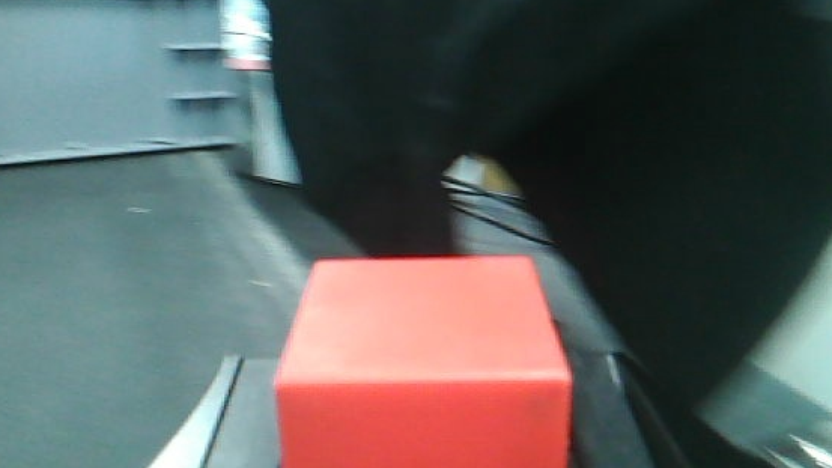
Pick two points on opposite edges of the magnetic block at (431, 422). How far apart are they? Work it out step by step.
Real size ≈ 3.3 cm
Edge pixels: (279, 422), (570, 422)
Size in the image = 570 - 279 = 291 px
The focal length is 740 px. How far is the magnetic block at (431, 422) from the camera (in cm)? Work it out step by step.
Distance = focal length × real size / size in the image = 740 × 3.3 / 291 = 8.4 cm
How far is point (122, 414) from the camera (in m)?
0.508
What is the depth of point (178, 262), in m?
0.765
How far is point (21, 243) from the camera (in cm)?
78.3
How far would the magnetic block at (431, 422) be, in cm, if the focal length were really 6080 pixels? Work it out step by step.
Distance = focal length × real size / size in the image = 6080 × 3.3 / 291 = 68.9 cm
